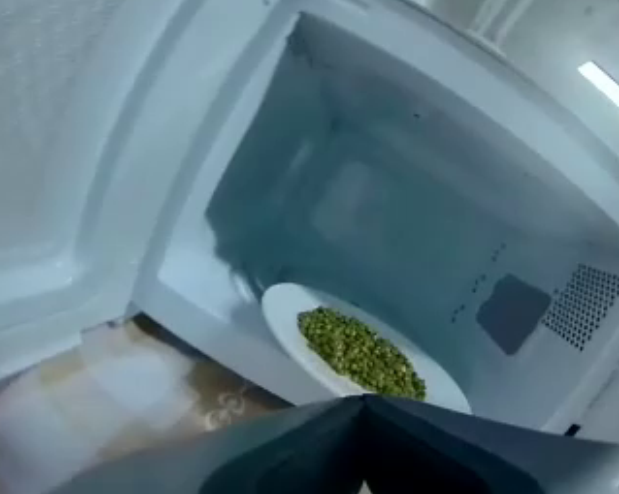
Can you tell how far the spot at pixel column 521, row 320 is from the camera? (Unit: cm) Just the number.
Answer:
23.5
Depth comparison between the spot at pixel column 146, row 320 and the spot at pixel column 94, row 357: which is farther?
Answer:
spot at pixel column 146, row 320
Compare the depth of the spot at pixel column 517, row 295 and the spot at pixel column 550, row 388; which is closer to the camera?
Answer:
spot at pixel column 550, row 388
